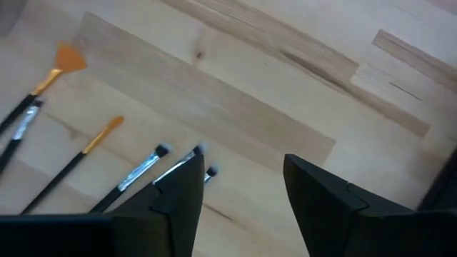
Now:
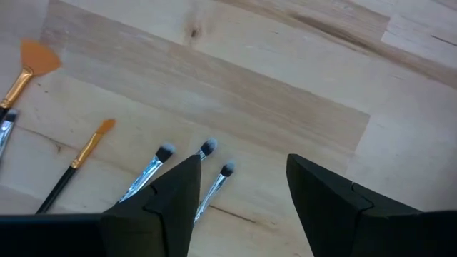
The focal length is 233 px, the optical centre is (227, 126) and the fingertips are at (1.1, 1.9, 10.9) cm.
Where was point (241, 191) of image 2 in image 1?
[222, 190]
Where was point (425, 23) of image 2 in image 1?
[386, 72]
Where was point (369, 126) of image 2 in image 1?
[334, 148]
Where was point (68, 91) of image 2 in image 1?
[89, 89]
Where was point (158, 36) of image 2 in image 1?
[169, 54]
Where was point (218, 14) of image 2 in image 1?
[221, 42]
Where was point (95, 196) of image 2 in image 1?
[98, 179]
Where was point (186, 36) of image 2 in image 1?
[193, 57]
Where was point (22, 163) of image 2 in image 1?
[40, 143]
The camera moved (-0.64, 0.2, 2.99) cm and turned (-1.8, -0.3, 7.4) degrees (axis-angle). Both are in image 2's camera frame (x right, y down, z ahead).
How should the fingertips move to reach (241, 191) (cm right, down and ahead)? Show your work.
Match in image 1: (222, 190)
Lens distortion: small
Corrected for the turn = (222, 190) rotated by (1.8, 0.3, -7.4) degrees = (231, 182)
Parallax in x = 231 - 241 = -10 px
Pixels from centre = 231 - 227 = 4 px
Depth = (focal length · move right - pixels from centre · move ahead) / parallax = (233 · (-0.64) - 4 · 2.99) / (-10) = (-149.12 - 11.96) / (-10) = -161.08 / (-10) = 16.1 cm
Right of the camera = (x - centre x) · depth / focal length = (241 - 227) · 16.1 / 233 = 1.0 cm
Down from the camera = (y - centre y) · depth / focal length = (191 - 126) · 16.1 / 233 = 4.5 cm
Offset = (right, down, depth) - fingertips = (1.0, 4.5, 16.1) - (1.1, 1.9, 10.9) = (-0.1, 2.6, 5.2) cm
Is that point where the fingertips would close? no
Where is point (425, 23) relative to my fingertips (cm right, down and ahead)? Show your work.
Match in image 1: (386, 72)
Lens distortion: small
Corrected for the turn = (386, 72) rotated by (1.8, 0.3, -7.4) degrees = (380, 44)
Parallax in x = 380 - 425 = -45 px
Pixels from centre = 380 - 227 = 153 px
Depth = (focal length · move right - pixels from centre · move ahead) / parallax = (233 · (-0.64) - 153 · 2.99) / (-45) = (-149.12 - 457.47) / (-45) = -606.59 / (-45) = 13.5 cm
Right of the camera ≈ 11.7 cm
Down from the camera ≈ -6.1 cm
Offset = (right, down, depth) - fingertips = (11.7, -6.1, 13.5) - (1.1, 1.9, 10.9) = (10.6, -8.0, 2.6) cm
Is that point where the fingertips would close? no
